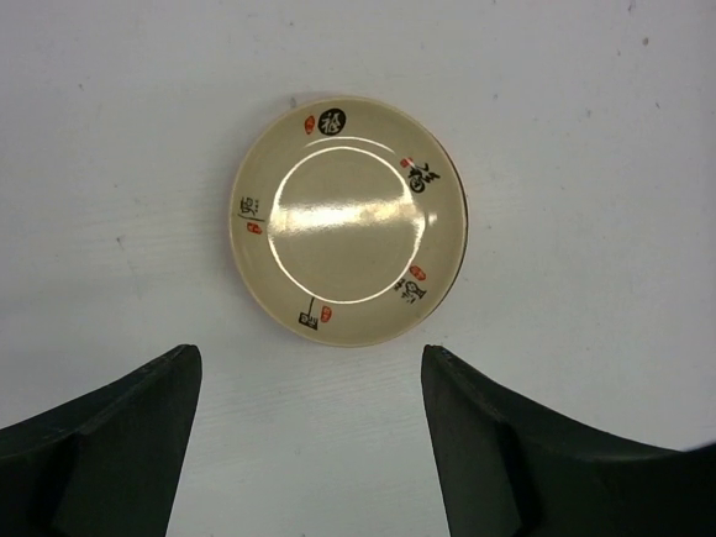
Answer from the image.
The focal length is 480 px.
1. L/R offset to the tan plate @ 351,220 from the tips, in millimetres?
21 right
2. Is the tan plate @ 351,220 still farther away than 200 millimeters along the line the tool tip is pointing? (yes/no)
no
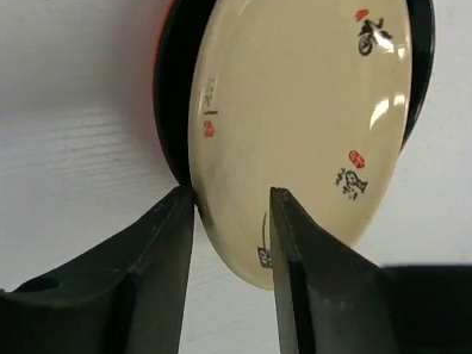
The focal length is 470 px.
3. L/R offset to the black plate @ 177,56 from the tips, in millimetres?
19 left
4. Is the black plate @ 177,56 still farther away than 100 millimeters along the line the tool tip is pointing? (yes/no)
no
